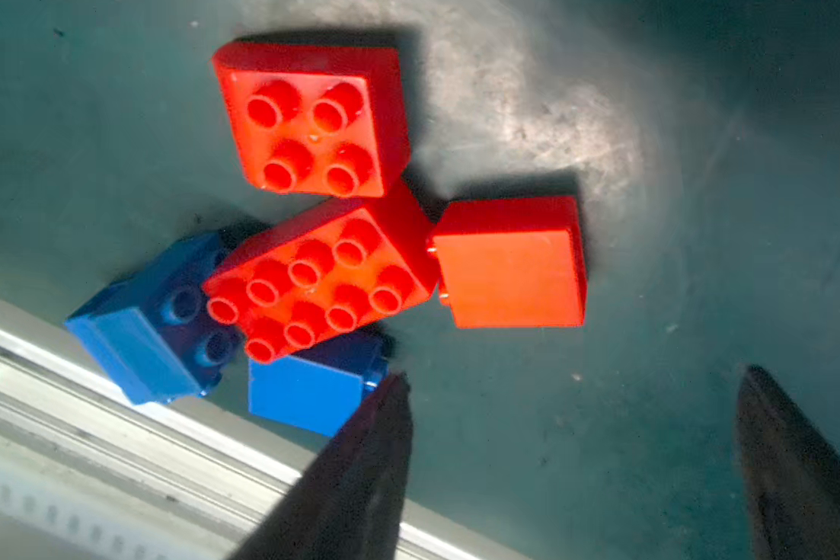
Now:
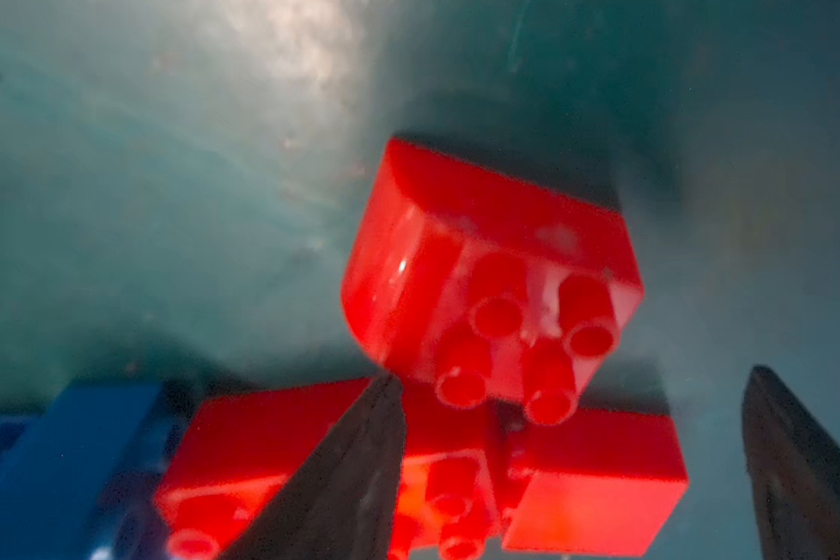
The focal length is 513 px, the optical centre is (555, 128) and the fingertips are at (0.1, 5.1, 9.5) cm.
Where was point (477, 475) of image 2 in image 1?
[373, 233]
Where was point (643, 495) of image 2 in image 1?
[539, 253]
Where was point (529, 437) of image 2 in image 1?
[437, 223]
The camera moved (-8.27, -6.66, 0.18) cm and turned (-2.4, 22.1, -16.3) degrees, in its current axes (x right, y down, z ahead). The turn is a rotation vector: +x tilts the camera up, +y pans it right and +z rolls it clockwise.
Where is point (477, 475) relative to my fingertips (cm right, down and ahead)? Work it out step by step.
Match in image 1: (373, 233)
Lens distortion: small
With the camera's turn undone = (373, 233) rotated by (2.4, -22.1, 16.3) degrees = (76, 133)
Parallax in x = 76 - 477 = -401 px
Pixels from centre = 76 - 555 = -479 px
Depth = (focal length · move right - pixels from centre · move ahead) / parallax = (513 · (-8.27) - (-479) · 0.18) / (-401) = (-4242.51 - (-86.22)) / (-401) = -4156.29 / (-401) = 10.4 cm
Right of the camera ≈ -1.6 cm
Down from the camera ≈ 6.6 cm
From the fingertips = (right, down, depth) - fingertips = (-1.6, 6.6, 10.4) - (0.1, 5.1, 9.5) = (-1.7, 1.5, 0.9) cm
Between the fingers? maybe
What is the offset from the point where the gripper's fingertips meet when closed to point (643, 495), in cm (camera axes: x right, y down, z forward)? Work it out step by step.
Match in image 1: (539, 253)
Lens distortion: small
With the camera's turn undone = (539, 253) rotated by (2.4, -22.1, 16.3) degrees = (295, 202)
Parallax in x = 295 - 643 = -348 px
Pixels from centre = 295 - 555 = -260 px
Depth = (focal length · move right - pixels from centre · move ahead) / parallax = (513 · (-8.27) - (-260) · 0.18) / (-348) = (-4242.51 - (-46.8)) / (-348) = -4195.71 / (-348) = 12.1 cm
Right of the camera ≈ 2.0 cm
Down from the camera ≈ 8.1 cm
From the fingertips = (right, down, depth) - fingertips = (2.0, 8.1, 12.1) - (0.1, 5.1, 9.5) = (1.9, 3.0, 2.6) cm
Between the fingers? no
